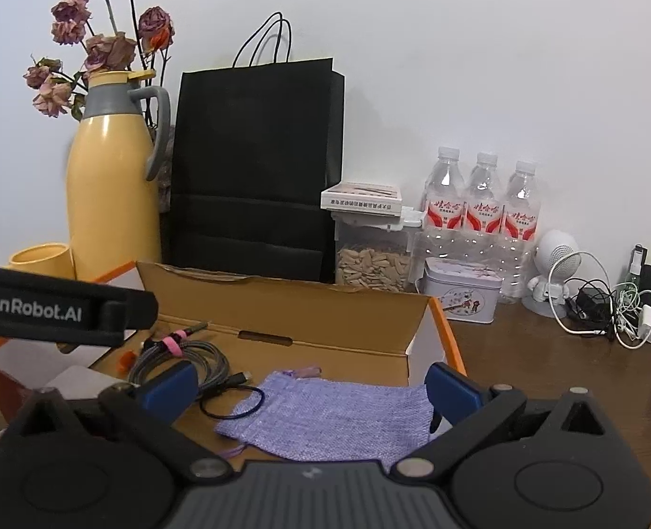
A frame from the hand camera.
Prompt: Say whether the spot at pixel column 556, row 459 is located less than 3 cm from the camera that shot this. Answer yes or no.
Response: no

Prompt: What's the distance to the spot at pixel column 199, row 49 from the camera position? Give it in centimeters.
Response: approx. 54.0 cm

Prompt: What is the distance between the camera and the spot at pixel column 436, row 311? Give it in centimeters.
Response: approx. 29.3 cm

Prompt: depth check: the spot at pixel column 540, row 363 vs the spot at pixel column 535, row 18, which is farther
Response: the spot at pixel column 535, row 18

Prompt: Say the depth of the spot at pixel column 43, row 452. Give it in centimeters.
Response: approx. 4.4 cm

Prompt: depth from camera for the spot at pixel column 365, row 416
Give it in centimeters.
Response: approx. 22.9 cm

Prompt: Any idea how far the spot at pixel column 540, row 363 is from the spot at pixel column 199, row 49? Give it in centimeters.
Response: approx. 73.4 cm

